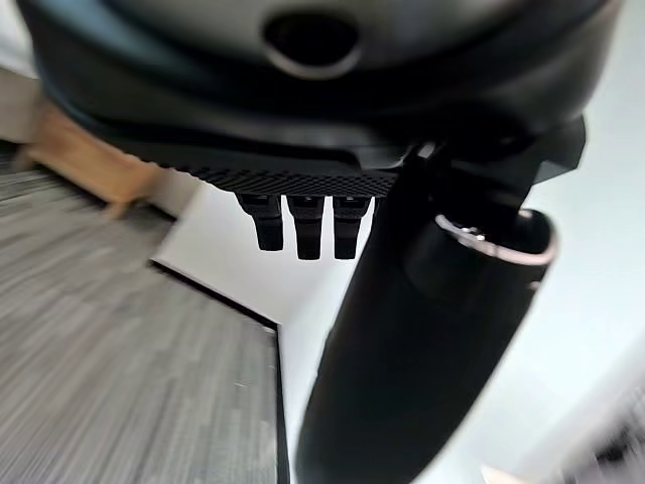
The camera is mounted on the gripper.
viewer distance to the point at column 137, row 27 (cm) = 4.6
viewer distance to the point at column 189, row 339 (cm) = 102.3
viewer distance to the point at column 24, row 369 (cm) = 65.2
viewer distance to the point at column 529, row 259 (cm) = 6.0
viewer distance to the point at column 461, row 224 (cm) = 6.3
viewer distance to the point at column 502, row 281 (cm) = 6.2
